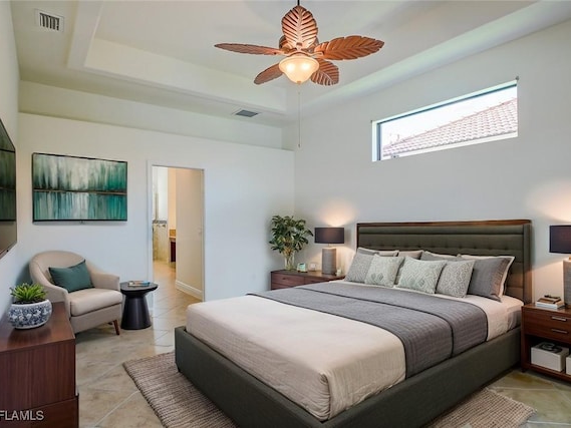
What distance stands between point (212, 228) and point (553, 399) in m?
4.50

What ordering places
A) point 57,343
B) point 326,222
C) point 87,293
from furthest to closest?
point 326,222 > point 87,293 > point 57,343

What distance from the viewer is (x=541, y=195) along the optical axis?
334 cm

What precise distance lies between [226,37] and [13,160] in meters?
2.46

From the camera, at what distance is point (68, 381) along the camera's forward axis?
2.19 m

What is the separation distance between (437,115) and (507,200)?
1.40 meters

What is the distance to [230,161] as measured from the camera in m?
5.82

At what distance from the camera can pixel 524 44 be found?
346 cm

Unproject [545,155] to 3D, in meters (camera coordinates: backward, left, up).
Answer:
(-3.32, -2.50, 0.56)

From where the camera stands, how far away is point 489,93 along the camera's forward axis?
12.6 ft

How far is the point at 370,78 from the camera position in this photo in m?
4.48

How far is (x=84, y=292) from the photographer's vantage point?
415cm

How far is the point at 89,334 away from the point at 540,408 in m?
4.55

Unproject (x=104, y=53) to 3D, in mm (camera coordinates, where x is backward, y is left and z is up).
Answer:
(-4147, 2082, 1854)

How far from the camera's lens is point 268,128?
667 centimetres

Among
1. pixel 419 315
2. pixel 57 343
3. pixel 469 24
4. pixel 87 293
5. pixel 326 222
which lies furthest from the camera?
pixel 326 222

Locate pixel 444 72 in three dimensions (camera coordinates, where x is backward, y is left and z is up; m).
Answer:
(-4.15, -1.89, 1.68)

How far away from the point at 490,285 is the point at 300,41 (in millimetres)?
2721

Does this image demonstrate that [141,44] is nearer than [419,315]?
No

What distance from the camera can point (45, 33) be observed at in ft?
11.4

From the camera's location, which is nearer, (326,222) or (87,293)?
(87,293)

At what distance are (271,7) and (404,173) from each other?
8.27ft
